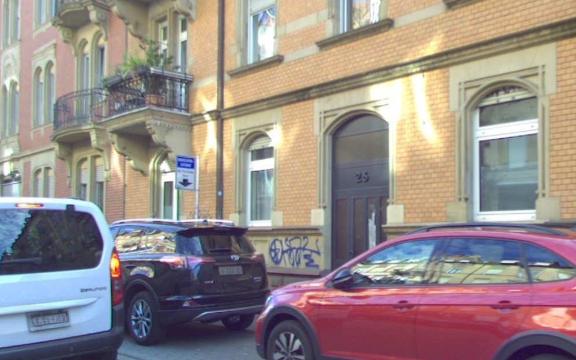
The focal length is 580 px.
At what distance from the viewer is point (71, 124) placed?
19195 mm

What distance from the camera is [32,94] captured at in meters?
22.5

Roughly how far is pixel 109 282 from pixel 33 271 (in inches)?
28.8

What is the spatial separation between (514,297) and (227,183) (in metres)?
9.70

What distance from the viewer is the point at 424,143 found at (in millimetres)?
9067

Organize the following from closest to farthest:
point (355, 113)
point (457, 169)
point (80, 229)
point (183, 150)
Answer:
point (80, 229), point (457, 169), point (355, 113), point (183, 150)

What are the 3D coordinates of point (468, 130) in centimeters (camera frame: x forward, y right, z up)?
(862, 276, 74)

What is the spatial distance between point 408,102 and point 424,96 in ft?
1.03

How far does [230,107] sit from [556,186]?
768cm

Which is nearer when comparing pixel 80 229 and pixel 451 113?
pixel 80 229

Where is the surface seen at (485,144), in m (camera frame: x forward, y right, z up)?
(8.81, 3.10, 0.55)

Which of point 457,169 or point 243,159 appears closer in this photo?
point 457,169

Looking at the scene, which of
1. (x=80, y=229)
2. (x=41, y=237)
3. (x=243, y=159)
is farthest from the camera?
(x=243, y=159)

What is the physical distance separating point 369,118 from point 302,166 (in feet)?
5.60

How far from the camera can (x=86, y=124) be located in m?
18.3

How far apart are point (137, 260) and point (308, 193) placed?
541cm

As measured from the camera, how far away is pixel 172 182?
15.0 metres

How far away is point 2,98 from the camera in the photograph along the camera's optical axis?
2516 cm

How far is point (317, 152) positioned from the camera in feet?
35.8

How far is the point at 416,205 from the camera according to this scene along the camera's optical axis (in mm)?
9153

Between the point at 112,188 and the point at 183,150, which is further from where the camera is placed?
the point at 112,188

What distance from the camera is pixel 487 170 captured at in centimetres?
864

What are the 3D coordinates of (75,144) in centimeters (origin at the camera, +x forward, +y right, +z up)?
(1900, -661, 103)
